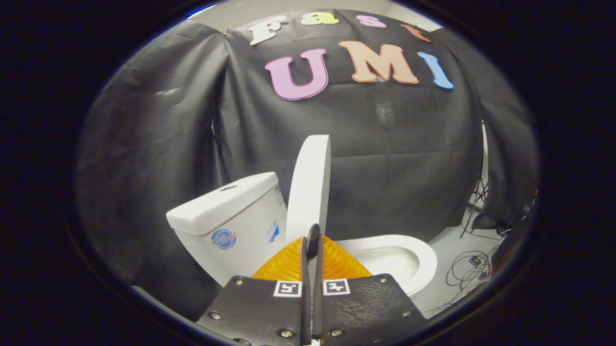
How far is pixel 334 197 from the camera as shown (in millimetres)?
746

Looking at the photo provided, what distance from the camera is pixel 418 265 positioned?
0.321 meters

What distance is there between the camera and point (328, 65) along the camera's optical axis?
54.9cm

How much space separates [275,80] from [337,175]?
2.058ft

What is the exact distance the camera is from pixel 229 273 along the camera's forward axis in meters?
0.205

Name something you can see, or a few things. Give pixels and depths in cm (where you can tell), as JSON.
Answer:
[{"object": "white toilet lid", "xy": [310, 183]}, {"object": "white tank", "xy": [231, 216], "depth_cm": 24.0}]

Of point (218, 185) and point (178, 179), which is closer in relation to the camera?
point (178, 179)

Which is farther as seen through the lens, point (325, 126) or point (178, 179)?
point (325, 126)

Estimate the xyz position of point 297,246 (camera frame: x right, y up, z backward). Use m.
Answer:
(-0.012, -0.065, -0.121)

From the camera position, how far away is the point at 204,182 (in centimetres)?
52.7

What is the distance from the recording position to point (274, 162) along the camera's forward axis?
2.449 ft

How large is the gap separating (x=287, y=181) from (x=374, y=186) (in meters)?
0.418

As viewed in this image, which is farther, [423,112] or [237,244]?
[423,112]

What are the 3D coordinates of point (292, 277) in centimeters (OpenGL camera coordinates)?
(-1.2, -7.0, -7.9)

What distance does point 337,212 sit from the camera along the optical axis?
76.5 centimetres

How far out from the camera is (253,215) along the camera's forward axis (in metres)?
0.310

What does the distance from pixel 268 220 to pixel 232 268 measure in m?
0.180

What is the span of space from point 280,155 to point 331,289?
0.718m
